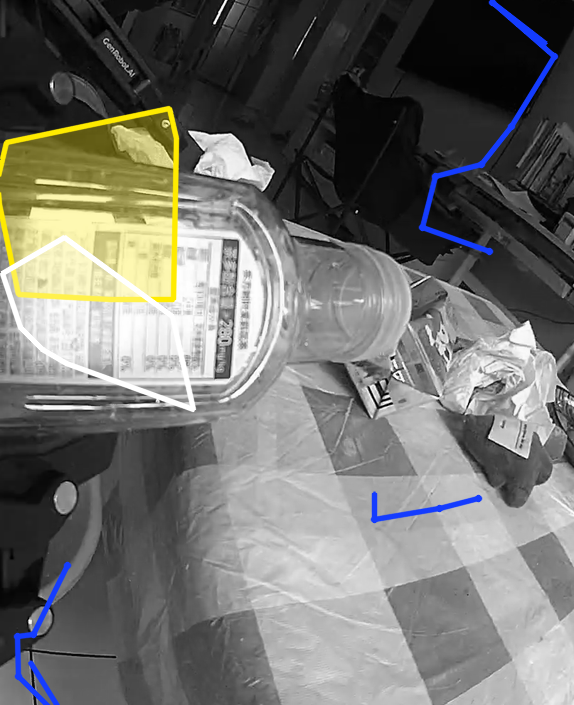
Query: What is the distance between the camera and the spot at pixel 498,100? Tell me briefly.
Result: Close to 167.4 cm.
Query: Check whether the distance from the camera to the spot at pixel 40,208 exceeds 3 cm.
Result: yes
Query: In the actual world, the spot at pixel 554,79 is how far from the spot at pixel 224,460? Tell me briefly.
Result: Roughly 214.7 cm in a straight line.
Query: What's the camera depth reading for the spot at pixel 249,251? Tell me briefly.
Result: Roughly 9.2 cm.
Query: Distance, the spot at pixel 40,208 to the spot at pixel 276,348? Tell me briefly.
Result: ~5.9 cm
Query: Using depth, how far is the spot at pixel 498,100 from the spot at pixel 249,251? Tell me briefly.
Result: approx 222.3 cm
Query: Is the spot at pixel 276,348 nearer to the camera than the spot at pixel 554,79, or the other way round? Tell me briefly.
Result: The spot at pixel 276,348 is nearer.
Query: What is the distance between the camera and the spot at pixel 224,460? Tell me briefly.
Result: It's about 15.6 cm away.
